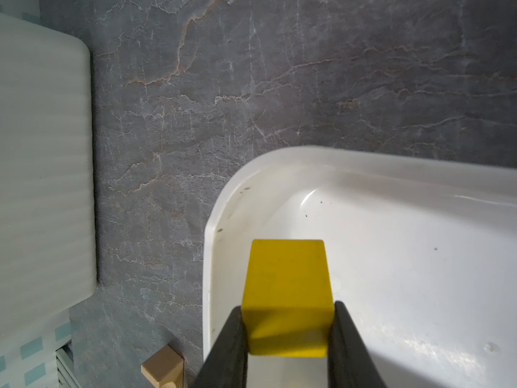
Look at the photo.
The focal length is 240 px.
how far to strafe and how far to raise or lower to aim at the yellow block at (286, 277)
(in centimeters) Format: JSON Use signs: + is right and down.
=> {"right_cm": 0.0, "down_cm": -2.0}
